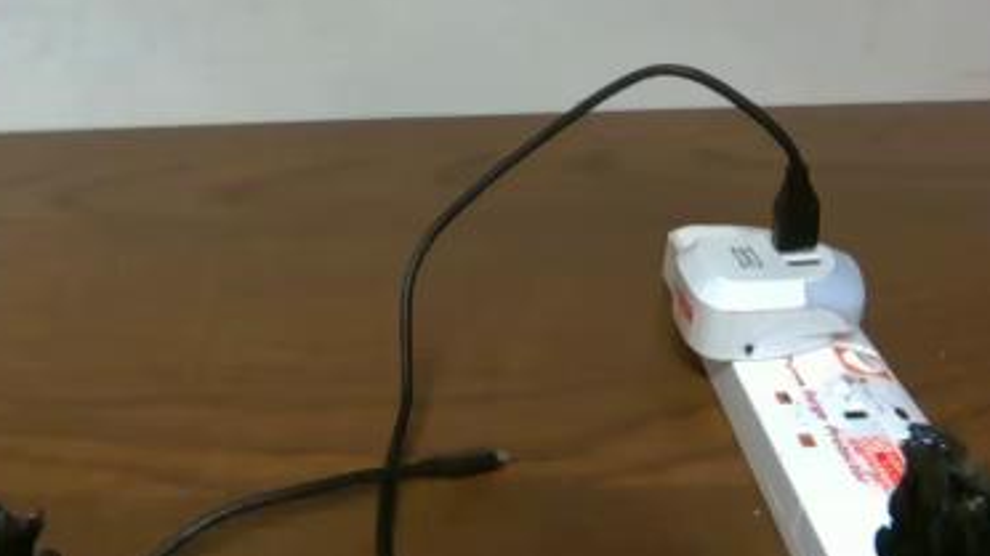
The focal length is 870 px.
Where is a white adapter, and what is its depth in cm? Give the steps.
Location: (767, 307)
Edge pixels: (743, 453), (896, 379)
Span in the image = √((896 − 743)² + (453 − 379)²) = 170 px
Physical span ≈ 6.4 cm
Distance = focal length × physical span ÷ span in the image = 870 × 6.4 ÷ 170 = 32.8 cm
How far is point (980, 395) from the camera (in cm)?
34.5
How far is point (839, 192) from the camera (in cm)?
49.1
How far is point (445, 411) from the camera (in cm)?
35.1
